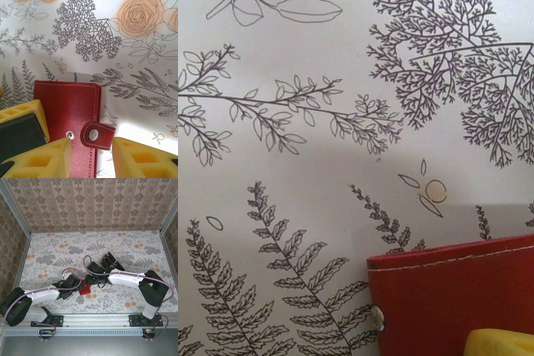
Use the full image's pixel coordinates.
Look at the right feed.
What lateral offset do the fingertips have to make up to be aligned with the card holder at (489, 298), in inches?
Right by 1.9in.
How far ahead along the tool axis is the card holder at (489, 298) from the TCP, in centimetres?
1.0cm.
